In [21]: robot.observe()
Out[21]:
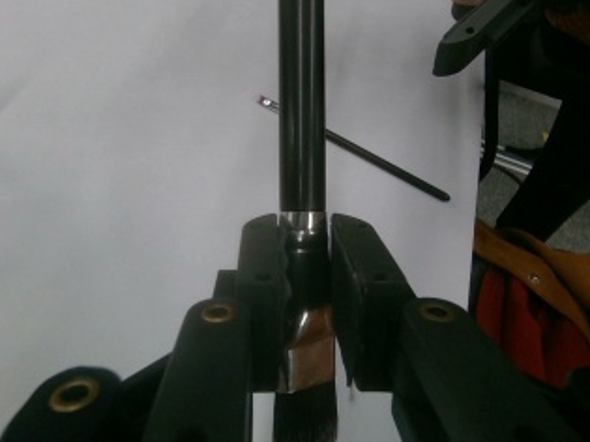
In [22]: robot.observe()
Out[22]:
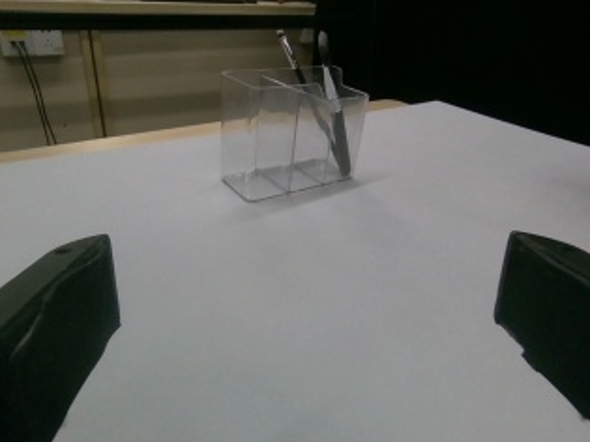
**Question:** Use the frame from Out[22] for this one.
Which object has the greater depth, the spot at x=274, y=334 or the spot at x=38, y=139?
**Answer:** spot at x=38, y=139

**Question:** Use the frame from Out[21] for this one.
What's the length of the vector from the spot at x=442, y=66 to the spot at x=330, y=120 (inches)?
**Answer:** 5.2

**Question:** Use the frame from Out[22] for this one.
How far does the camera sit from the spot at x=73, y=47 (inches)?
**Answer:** 49.8

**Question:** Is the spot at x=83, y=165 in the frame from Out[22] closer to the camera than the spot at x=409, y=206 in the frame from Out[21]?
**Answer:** no

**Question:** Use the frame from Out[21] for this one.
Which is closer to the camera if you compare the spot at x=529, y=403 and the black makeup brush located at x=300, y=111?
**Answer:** spot at x=529, y=403

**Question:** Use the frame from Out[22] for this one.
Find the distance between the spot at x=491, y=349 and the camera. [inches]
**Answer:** 9.4

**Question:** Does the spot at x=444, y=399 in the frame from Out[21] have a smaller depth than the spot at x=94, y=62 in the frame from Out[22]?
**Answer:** yes

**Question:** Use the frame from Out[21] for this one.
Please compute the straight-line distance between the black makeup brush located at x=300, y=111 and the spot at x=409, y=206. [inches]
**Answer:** 8.1

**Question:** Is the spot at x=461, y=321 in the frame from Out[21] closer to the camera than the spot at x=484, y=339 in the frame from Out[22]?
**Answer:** yes

